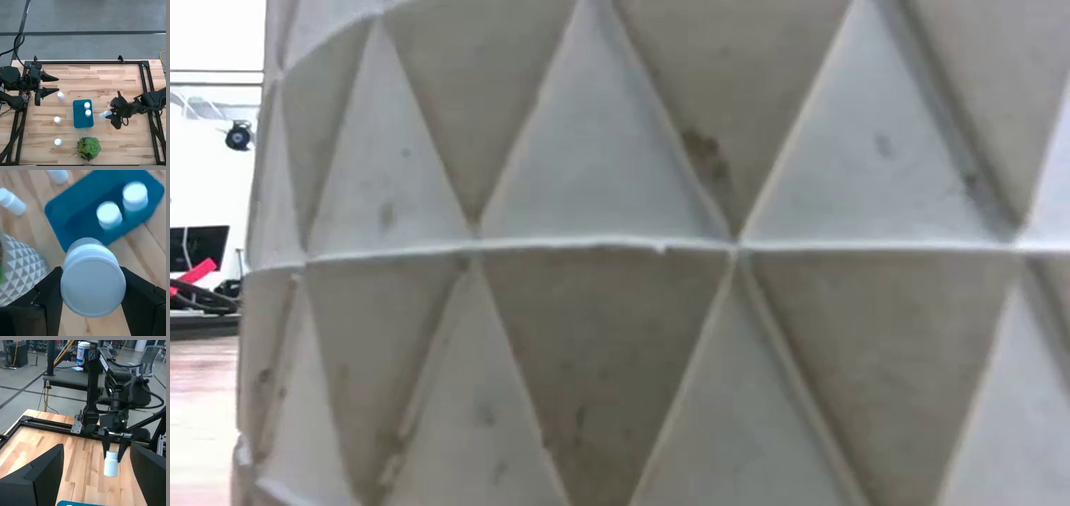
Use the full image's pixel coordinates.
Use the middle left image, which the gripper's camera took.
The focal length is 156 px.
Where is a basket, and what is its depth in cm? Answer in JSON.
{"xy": [69, 212], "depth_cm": 35.0}
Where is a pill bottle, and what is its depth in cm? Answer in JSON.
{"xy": [93, 281], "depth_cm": 8.3}
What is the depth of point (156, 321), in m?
0.061
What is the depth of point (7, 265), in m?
0.222
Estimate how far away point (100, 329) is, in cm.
26.6
